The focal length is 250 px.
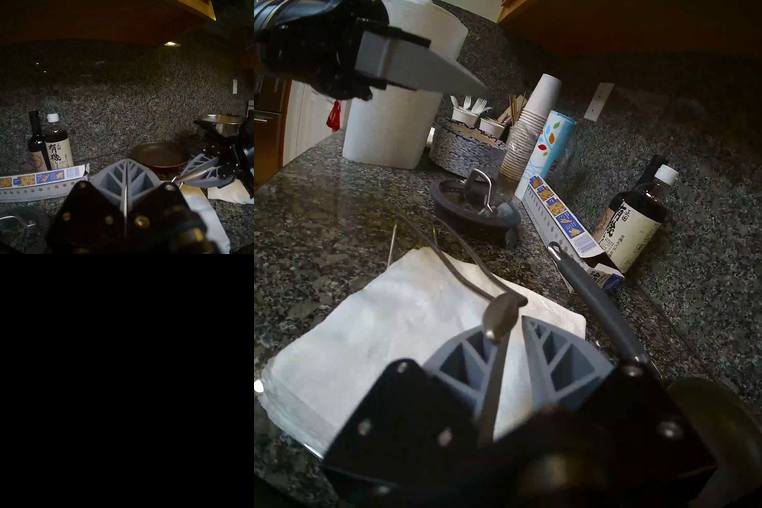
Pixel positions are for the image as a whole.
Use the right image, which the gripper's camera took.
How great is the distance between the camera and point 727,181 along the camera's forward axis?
326 millimetres

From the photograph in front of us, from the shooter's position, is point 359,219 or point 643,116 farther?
point 643,116

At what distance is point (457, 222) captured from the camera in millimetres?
355

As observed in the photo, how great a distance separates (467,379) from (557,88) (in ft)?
2.421

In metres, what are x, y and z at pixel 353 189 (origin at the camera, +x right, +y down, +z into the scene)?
(-0.227, -0.095, 0.351)

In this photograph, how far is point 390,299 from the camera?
16.6 cm

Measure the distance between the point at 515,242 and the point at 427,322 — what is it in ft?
0.854

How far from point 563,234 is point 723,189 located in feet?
0.862

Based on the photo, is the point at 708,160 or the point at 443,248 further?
the point at 708,160

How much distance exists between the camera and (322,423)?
96 mm

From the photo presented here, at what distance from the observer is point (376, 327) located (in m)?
0.144

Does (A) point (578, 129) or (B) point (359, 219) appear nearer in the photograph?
(B) point (359, 219)

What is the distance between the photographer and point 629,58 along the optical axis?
0.549 m

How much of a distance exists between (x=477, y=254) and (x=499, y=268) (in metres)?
0.035

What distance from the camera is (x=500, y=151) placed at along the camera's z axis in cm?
55.4

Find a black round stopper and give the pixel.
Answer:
(473,209)

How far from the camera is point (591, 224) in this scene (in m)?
0.606

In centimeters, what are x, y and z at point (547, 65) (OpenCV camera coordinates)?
(15.9, -77.6, 93.6)
